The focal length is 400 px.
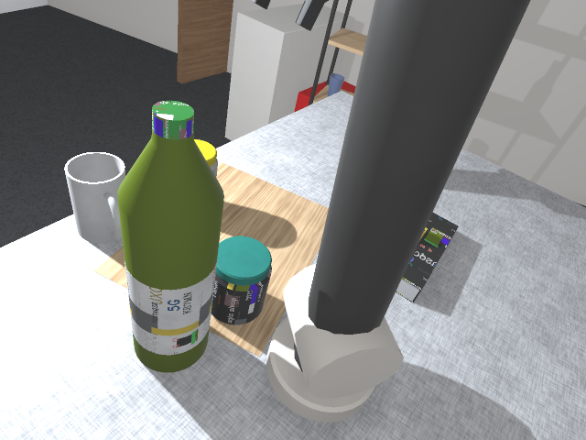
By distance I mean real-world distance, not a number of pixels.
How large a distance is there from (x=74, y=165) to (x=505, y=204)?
85.8 cm

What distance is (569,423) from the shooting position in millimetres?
519

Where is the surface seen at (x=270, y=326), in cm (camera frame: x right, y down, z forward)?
(-3.0, 14.4, 53.6)

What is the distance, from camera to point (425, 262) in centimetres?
64.7

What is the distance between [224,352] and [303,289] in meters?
0.14

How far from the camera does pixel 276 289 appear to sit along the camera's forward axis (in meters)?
0.58

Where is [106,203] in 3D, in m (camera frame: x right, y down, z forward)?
(-0.254, -0.022, 0.542)

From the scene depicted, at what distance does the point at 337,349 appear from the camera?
0.38m

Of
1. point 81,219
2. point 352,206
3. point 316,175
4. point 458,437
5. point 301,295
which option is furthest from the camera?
point 316,175

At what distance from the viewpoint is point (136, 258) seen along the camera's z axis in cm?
34.2

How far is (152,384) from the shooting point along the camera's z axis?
0.45 meters

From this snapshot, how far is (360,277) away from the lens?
0.33 meters

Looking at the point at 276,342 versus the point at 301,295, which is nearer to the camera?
the point at 301,295

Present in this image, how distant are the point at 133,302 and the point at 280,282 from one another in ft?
0.81

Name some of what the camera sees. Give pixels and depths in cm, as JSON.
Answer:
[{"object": "mug", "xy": [95, 194], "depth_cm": 52.5}, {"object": "jar", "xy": [241, 280], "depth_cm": 46.5}, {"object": "bottle", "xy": [170, 242], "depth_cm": 32.2}]

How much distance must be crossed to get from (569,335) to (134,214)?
680 millimetres

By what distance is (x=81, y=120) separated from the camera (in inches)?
96.02

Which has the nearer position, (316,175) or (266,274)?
(266,274)
